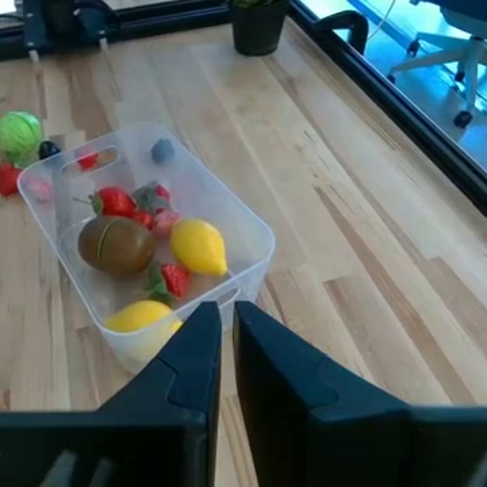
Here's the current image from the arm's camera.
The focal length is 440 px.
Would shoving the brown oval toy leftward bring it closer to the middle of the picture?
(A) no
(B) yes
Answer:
A
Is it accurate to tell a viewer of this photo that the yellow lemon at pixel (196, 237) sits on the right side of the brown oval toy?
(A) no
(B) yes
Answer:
B
